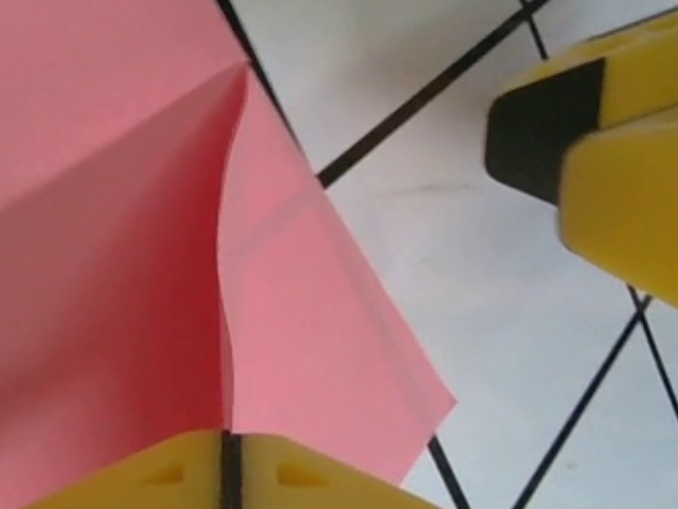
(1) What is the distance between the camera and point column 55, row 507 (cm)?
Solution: 7.2
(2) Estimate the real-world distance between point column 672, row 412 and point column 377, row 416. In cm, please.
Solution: 14.0
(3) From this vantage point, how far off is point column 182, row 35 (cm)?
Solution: 14.3
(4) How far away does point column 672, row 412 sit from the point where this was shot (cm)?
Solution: 27.8
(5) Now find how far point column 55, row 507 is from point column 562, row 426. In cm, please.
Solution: 18.0
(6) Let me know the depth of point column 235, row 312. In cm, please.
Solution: 15.0
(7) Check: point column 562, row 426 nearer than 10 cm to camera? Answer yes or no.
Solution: No
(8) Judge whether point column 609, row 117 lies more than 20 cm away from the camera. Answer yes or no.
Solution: No
